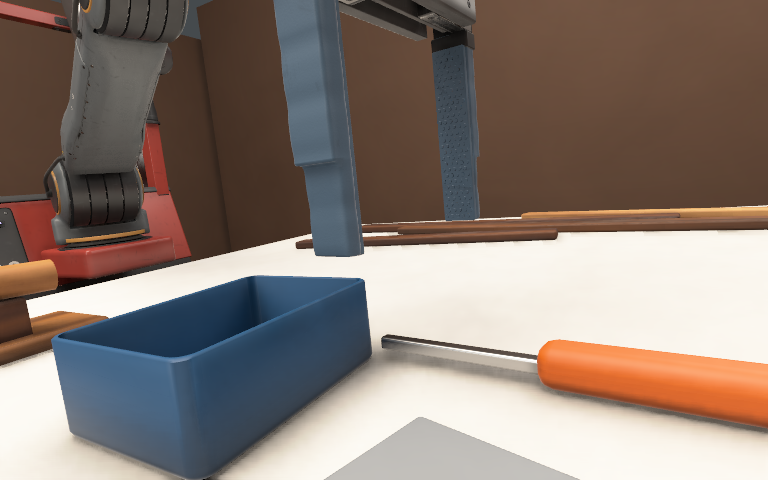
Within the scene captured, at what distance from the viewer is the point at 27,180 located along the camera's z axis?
1.68 meters

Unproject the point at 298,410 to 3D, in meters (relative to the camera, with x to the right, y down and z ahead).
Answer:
(-0.041, 0.082, 0.214)

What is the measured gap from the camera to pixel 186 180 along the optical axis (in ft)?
7.40

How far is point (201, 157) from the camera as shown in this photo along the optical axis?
2.33m

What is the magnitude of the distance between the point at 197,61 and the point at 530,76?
67.20 inches

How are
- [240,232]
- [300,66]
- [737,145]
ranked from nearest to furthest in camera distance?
[300,66]
[737,145]
[240,232]

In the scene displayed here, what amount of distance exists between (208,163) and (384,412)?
2405mm

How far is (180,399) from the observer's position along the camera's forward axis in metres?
0.16

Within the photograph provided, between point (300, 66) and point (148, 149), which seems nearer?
point (300, 66)

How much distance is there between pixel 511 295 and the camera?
38.1 centimetres

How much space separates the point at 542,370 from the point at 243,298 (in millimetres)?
200

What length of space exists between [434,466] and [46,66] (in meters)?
2.20

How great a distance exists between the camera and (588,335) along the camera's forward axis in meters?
0.28

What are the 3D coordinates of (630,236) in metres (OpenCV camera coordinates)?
(0.335, -0.005, 0.607)

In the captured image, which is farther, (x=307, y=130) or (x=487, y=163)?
(x=487, y=163)

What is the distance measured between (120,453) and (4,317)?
0.23m

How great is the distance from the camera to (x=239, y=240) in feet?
7.95

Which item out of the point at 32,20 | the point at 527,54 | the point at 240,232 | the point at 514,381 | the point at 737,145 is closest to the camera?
the point at 514,381

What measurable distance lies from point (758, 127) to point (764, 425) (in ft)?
4.94

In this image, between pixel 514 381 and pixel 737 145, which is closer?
pixel 514 381

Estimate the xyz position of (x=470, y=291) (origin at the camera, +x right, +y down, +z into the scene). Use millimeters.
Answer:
(79, 47, 407)

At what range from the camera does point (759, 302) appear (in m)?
0.30

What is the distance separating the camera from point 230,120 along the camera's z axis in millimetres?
2312
